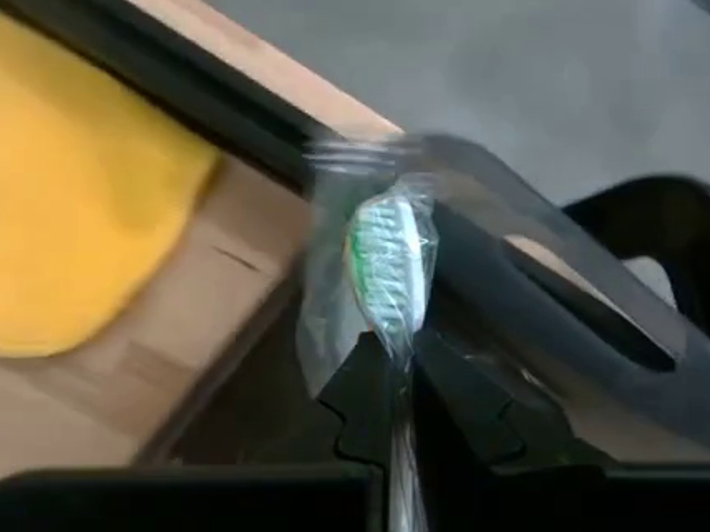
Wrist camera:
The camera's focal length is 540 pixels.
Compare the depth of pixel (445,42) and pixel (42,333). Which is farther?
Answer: Pixel (445,42)
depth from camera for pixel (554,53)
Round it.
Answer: About 47 inches
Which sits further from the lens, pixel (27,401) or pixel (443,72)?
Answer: Pixel (443,72)
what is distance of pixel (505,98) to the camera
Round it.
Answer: About 45 inches
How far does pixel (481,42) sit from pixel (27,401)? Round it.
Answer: About 47 inches
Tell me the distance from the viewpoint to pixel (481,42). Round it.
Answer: About 46 inches
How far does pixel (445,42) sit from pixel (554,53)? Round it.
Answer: About 11 inches
